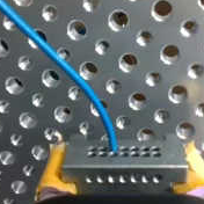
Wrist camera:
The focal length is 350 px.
[request] does the grey connector at [124, 157] sit closer to the lens than the spot at [19, 198] does
Return a boolean.
[reply] True
[request] does the spot at [189, 95] sit closer to the lens than the spot at [97, 171] does
Return a boolean.
[reply] False
[request] Checking: how far is the spot at [189, 95] from the grey connector at [124, 157]? (in centimetres) Tell me briefly.
[reply] Just about 7 cm.
[request] In this picture, how far from the camera is the spot at [96, 0]? (in centimetres) Tell me briefly.
[reply] About 16 cm.
[request] The spot at [201, 131] from the spot at [157, 74], distance? (in centimetres) Tell me briefly.
[reply] 4 cm or so.
[request] What is the depth value of the spot at [157, 74]? (in centimetres) Tell me briefly.
[reply] Maybe 17 cm.
[request] What's the z-distance of the spot at [201, 131] from the camera? (in centimetres) Tell me briefly.
[reply] About 17 cm.
